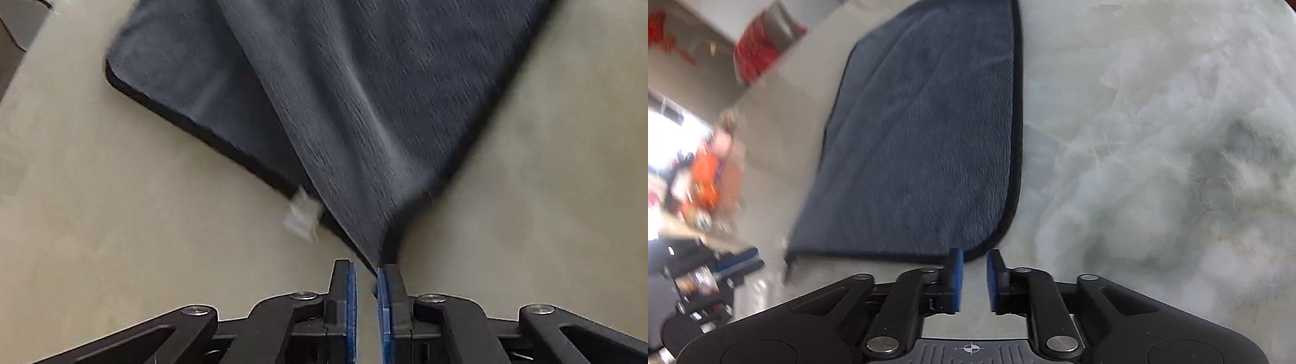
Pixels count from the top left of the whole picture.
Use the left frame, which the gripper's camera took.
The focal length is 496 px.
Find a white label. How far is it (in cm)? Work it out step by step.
Position in the image: (302, 219)
Edges: (296, 236), (311, 196)
Apparent size = √((311 - 296)² + (236 - 196)²) = 43 px
True size ≈ 1.9 cm
Depth = focal length · true size / apparent size = 496 · 1.9 / 43 = 21.9 cm
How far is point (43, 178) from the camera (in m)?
0.356
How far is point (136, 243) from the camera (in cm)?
26.4
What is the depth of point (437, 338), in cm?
9.2
